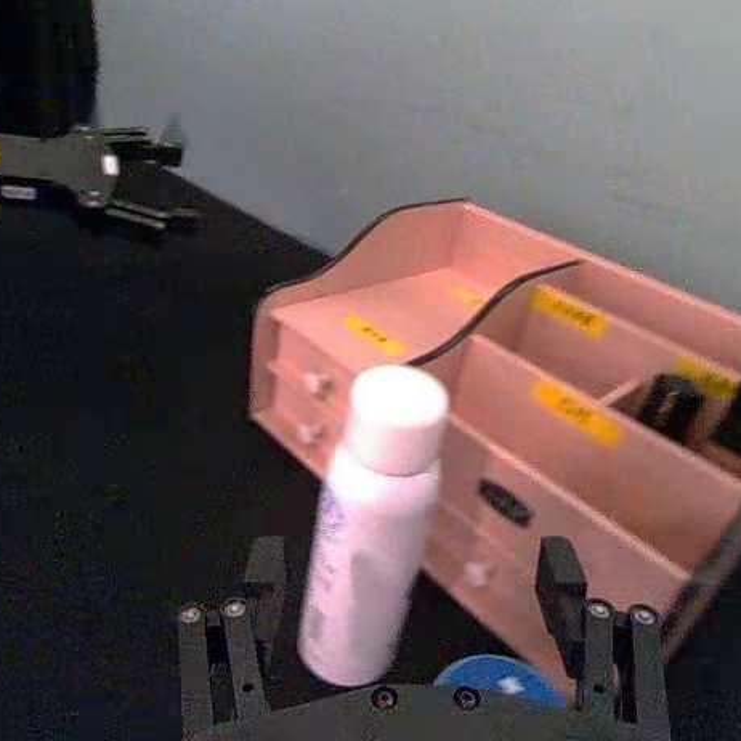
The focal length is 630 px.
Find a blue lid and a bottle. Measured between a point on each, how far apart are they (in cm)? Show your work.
Blue lid: pixel (494, 677), depth: about 23.1 cm
Bottle: pixel (363, 533), depth: about 23.0 cm
Gap across the image: about 7.2 cm
Depth gap = 23.1 - 23.0 = 0.1 cm
Straight-line distance = sqrt(gap across the image^2 + depth gap^2) = sqrt(7.2^2 + 0.1^2) = 7.2 cm
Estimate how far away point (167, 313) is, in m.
0.54
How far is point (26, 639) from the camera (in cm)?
27.4
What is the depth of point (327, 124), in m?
0.66
